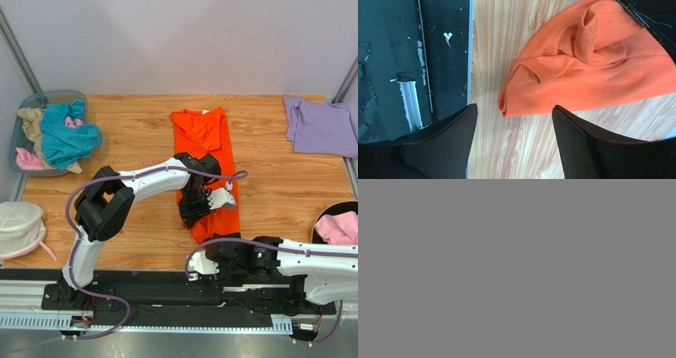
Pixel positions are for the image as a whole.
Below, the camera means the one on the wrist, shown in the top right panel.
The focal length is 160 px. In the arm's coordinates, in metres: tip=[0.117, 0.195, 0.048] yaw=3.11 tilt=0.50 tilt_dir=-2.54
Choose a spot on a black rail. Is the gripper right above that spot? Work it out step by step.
Black rail: pixel (395, 56)
Going straight down, the gripper lands at: (500, 86)
Offset right in the image ≈ -0.083 m
Offset up in the image ≈ 0.051 m
Image right, in the arm's axes = (cos(yaw), sin(yaw)) = (cos(3.11), sin(3.11)) = (-1.000, 0.032)
Image up, in the arm's axes = (-sin(yaw), cos(yaw)) = (-0.032, -1.000)
Move = offset right * image right + offset up * image up = -0.083 * (-1.000, 0.032) + 0.051 * (-0.032, -1.000) = (0.081, -0.054) m
Target = tip + move = (0.117, 0.195) + (0.081, -0.054) = (0.198, 0.141) m
Length of the move = sqrt(0.081^2 + (-0.054)^2) = 0.097 m
Lined up (within 0.02 m)? 0.097 >= 0.02, so no
